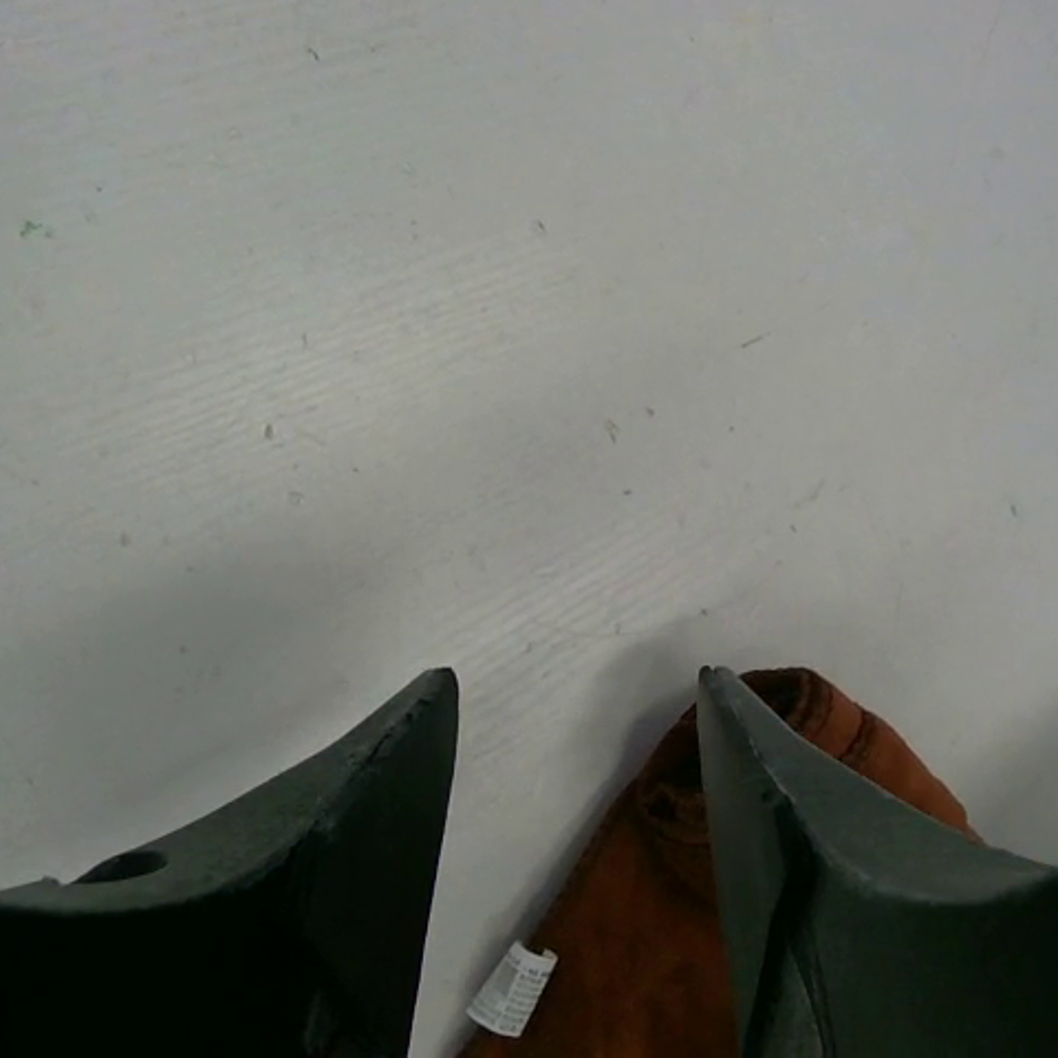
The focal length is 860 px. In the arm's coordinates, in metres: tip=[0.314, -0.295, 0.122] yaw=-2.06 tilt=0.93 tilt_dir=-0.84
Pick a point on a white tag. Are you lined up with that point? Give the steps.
White tag: pixel (508, 1001)
Spot straight below the gripper: (432, 624)
Offset right in the picture ~ 0.023 m
Offset up in the picture ~ -0.115 m
Picture right, in the arm's axes = (cos(yaw), sin(yaw)) = (cos(-2.06), sin(-2.06)) = (-0.470, -0.883)
Picture up, in the arm's axes = (-sin(yaw), cos(yaw)) = (0.883, -0.470)
Move = offset right * picture right + offset up * picture up = 0.023 * (-0.470, -0.883) + (-0.115) * (0.883, -0.470) = (-0.112, 0.034) m
New position = tip + move = (0.314, -0.295) + (-0.112, 0.034) = (0.202, -0.261) m
Distance to move = sqrt((-0.112)**2 + 0.034**2) = 0.117 m
Lined up (within 0.02 m)? 0.117 >= 0.02, so no
